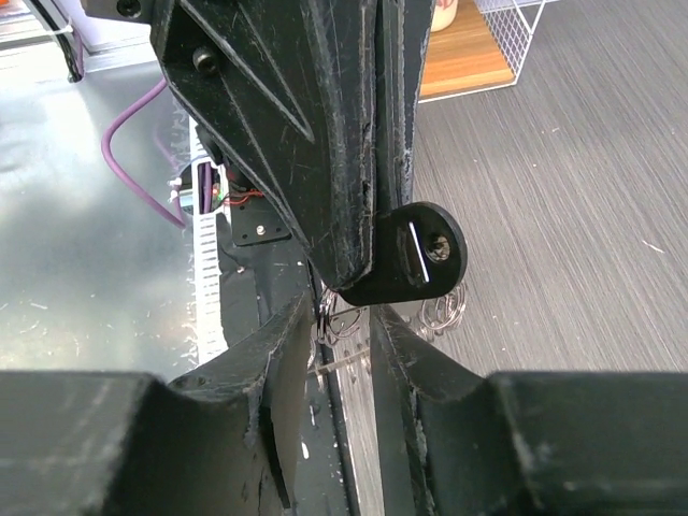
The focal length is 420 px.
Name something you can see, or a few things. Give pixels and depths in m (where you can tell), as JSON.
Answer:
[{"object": "keyring", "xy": [444, 310]}, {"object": "dark-headed key", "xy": [417, 248], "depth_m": 0.094}]

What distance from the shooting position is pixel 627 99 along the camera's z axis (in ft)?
1.823

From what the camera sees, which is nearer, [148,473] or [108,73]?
[148,473]

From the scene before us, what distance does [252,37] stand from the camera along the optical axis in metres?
0.103

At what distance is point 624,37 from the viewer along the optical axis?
604 millimetres

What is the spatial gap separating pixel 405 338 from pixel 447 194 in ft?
1.414

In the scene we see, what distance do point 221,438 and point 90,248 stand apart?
1.763ft

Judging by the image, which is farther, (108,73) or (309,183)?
(108,73)

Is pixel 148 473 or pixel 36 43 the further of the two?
pixel 36 43

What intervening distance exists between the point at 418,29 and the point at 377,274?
0.193ft

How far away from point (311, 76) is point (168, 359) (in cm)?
41.8

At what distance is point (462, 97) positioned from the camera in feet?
1.881

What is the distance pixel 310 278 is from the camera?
18.57 inches

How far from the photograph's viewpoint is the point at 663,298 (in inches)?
17.30

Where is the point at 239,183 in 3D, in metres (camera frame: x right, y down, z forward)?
(-0.128, -0.089, 0.507)

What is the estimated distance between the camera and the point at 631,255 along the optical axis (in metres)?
0.462

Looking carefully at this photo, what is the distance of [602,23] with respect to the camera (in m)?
0.619

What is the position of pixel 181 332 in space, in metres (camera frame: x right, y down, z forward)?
(-0.177, 0.081, 0.452)
